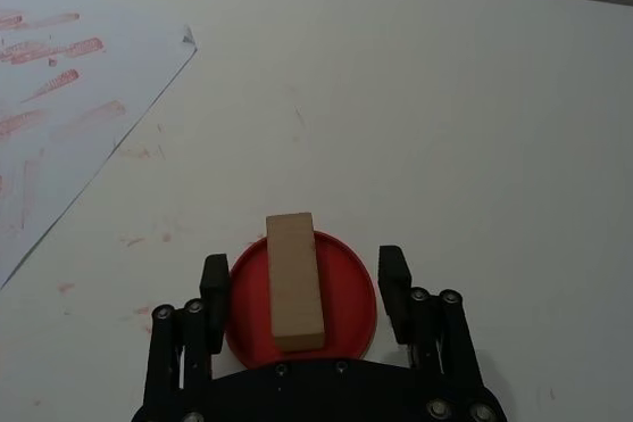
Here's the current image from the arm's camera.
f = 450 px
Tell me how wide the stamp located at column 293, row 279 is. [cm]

1.9 cm

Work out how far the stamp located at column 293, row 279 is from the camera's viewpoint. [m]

0.172 m

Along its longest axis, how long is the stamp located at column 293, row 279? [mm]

53 mm

